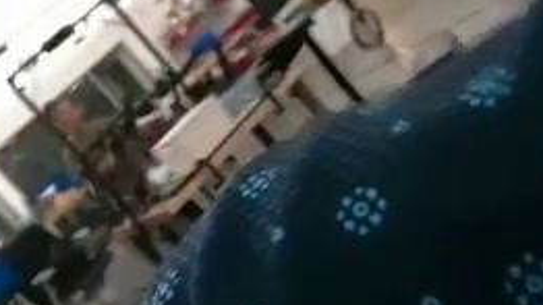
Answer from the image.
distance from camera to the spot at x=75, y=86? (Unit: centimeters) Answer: 398.9 cm.
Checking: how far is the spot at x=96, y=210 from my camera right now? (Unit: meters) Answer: About 3.715 m from the camera.
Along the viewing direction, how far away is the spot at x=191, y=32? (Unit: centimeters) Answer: About 423.8 cm from the camera.
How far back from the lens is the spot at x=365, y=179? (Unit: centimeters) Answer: Approximately 7.2 cm.
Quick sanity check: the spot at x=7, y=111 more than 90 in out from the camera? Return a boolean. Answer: True
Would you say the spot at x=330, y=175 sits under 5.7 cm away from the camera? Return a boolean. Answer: False
